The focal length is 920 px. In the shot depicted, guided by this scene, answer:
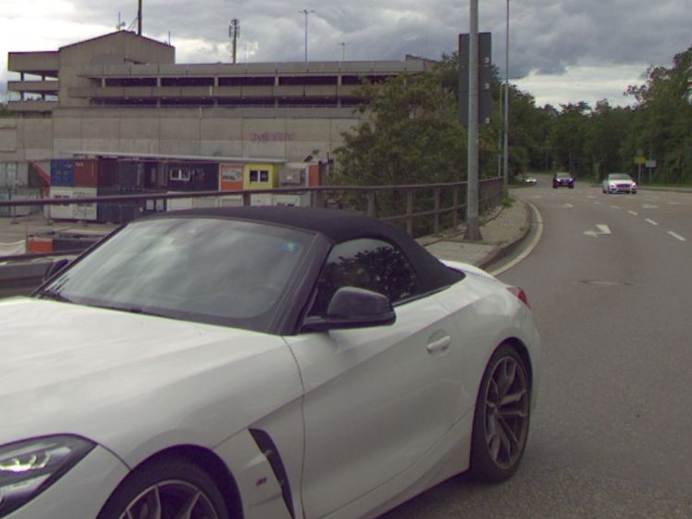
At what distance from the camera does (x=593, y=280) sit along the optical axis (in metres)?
13.0

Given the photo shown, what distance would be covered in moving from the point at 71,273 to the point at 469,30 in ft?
49.4

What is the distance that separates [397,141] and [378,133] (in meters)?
1.61

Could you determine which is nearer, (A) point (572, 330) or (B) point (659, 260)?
(A) point (572, 330)

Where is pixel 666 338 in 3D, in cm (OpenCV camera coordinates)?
(263, 61, 881)

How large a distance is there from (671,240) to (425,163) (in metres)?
20.6

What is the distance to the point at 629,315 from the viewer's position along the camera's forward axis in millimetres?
10250

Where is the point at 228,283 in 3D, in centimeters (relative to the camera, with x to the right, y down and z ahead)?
(-66, 13, 514)

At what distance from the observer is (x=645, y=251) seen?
18161 millimetres

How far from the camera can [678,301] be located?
37.3ft

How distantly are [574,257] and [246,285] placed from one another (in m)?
12.6

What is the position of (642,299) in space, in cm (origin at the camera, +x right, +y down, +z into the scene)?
(319, 38, 1145)

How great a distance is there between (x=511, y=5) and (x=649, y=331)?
49.1 meters

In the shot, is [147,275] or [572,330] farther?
[572,330]

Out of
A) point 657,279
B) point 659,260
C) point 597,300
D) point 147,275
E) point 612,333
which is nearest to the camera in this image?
point 147,275

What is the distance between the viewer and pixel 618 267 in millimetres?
15132

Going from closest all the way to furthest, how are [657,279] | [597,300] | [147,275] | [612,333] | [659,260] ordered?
1. [147,275]
2. [612,333]
3. [597,300]
4. [657,279]
5. [659,260]

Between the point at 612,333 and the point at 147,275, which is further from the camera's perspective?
the point at 612,333

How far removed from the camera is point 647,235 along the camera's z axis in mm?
22272

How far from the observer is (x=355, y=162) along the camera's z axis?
122 feet

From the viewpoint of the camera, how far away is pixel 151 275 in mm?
4984

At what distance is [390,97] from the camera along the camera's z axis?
37379 mm

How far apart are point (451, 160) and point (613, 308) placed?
26931 millimetres
